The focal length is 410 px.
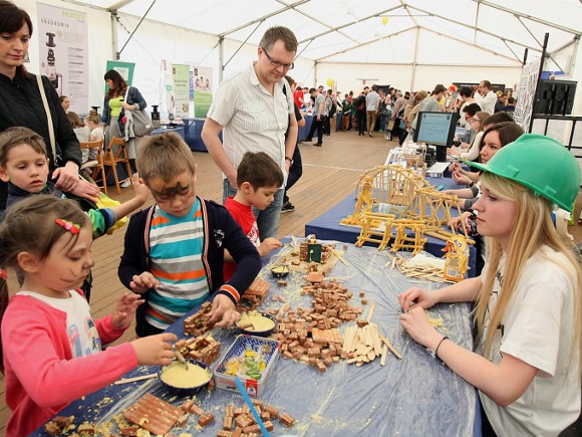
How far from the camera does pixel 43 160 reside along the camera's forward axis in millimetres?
2021

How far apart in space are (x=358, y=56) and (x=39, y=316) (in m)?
27.3

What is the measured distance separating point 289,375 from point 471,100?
9.80m

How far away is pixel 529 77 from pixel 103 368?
335 inches

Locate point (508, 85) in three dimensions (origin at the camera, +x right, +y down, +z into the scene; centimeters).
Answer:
(1228, -749, 2343)

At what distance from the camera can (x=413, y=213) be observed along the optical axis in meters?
3.35

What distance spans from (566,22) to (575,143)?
17.6 feet

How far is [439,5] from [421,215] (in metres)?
15.7

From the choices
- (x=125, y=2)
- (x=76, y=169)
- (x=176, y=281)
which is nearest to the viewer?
(x=176, y=281)

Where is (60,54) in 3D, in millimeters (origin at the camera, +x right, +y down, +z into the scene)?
(-4610, -3273, 8159)

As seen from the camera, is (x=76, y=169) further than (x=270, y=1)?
No

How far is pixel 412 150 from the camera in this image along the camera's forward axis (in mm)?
6639

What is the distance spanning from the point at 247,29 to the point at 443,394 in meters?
15.3

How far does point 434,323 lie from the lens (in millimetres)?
1820

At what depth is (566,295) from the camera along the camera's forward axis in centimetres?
138

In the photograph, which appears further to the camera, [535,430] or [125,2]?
[125,2]

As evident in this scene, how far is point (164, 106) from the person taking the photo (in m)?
12.2

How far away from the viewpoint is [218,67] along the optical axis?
47.8ft

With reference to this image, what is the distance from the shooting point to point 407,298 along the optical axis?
6.30 feet

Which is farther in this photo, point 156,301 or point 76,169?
point 76,169

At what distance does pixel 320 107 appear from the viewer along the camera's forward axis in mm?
14392

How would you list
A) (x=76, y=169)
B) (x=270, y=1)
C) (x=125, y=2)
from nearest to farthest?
(x=76, y=169)
(x=125, y=2)
(x=270, y=1)

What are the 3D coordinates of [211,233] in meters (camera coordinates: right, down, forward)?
(-0.38, 0.07, 1.93)
